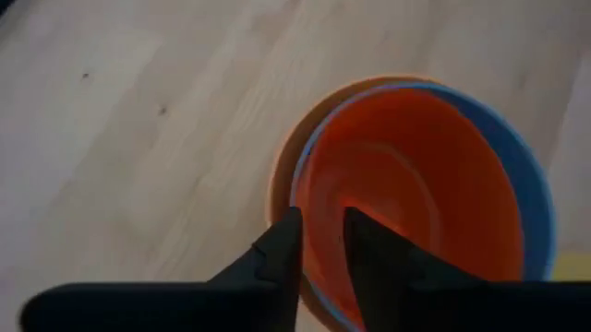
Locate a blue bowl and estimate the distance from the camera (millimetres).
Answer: (530, 175), 179 millimetres
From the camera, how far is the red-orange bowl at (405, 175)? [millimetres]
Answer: 219 millimetres
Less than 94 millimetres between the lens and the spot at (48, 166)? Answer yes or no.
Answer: no
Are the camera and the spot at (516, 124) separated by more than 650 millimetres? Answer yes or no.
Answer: no
